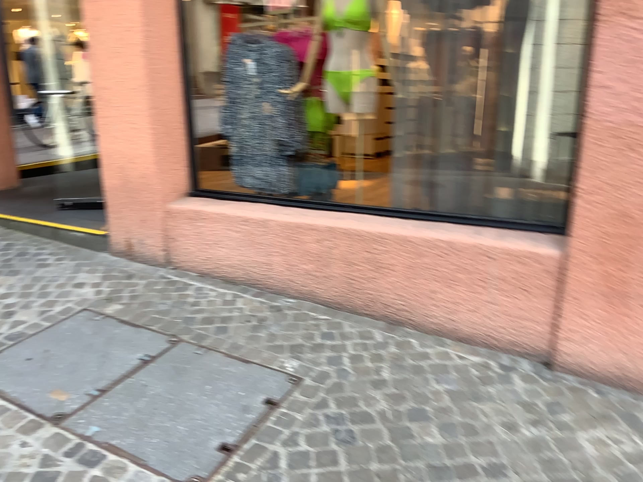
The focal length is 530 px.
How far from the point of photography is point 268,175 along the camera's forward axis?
358 centimetres

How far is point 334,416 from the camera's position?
2.12 metres

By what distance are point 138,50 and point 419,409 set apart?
257 centimetres

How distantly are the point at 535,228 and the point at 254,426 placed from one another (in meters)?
1.65

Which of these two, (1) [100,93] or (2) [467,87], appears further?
(1) [100,93]

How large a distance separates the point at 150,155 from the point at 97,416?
173 cm

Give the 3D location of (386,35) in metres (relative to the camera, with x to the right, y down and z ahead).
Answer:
(0.40, -1.16, 3.01)

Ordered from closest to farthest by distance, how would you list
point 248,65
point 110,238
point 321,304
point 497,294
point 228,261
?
1. point 497,294
2. point 321,304
3. point 228,261
4. point 248,65
5. point 110,238

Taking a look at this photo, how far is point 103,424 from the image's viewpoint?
82.0 inches

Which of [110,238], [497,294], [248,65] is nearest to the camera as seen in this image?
[497,294]

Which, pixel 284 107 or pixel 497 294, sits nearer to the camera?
pixel 497 294

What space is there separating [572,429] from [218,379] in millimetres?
1462

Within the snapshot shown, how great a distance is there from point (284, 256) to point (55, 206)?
2.53 metres

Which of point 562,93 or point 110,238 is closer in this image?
point 562,93

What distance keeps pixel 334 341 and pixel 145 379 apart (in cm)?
90

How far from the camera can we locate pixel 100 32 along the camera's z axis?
3.31 meters

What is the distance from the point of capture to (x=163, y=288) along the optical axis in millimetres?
3234

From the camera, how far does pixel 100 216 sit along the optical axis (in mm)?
4258

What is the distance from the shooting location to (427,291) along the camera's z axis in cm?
271

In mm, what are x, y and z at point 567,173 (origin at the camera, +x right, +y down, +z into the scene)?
(1255, -340, 2660)

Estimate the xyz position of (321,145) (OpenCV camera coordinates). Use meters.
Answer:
(0.04, -0.71, 3.98)

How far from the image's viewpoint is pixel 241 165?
12.2 feet

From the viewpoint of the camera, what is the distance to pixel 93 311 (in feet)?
9.66
